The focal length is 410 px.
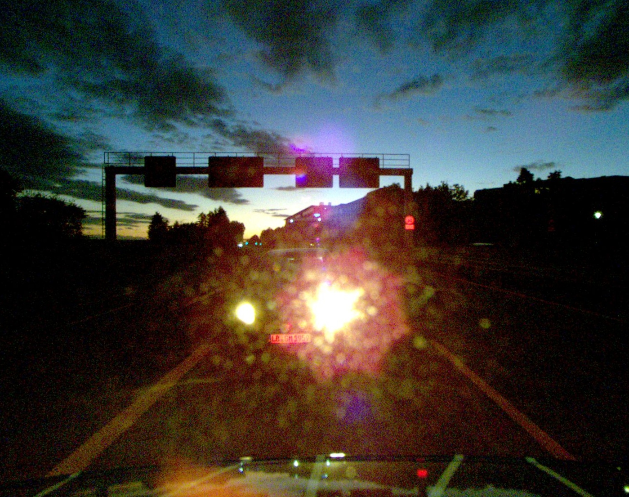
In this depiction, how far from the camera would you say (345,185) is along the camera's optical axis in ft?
99.7

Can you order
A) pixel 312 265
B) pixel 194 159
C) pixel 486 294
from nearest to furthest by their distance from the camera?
pixel 312 265 < pixel 486 294 < pixel 194 159

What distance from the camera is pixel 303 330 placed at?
4.92 meters

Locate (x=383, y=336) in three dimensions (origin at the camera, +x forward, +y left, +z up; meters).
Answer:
(7.25, -1.23, -1.56)

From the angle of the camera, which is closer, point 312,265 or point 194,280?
point 312,265

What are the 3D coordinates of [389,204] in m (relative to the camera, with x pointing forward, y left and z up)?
(71.27, -13.13, 7.72)

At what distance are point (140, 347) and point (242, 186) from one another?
24.0 metres

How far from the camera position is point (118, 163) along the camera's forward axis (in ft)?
95.4

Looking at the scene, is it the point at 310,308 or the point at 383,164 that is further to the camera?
the point at 383,164

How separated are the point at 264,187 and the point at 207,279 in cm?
1049

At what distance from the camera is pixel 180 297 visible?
14.2 meters

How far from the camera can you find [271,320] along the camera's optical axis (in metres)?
5.06

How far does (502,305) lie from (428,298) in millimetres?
2069

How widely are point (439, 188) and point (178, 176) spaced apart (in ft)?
143

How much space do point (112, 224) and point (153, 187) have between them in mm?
3833

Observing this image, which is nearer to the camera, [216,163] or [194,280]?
[194,280]

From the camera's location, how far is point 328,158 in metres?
30.4

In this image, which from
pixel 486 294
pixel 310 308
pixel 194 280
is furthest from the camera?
pixel 194 280

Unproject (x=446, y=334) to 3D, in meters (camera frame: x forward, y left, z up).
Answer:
(7.18, -2.32, -1.52)

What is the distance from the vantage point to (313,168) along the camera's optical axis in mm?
29415

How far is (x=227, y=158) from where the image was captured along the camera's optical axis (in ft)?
96.7

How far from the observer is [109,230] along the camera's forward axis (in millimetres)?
29008

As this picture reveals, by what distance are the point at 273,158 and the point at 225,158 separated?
11.4 ft
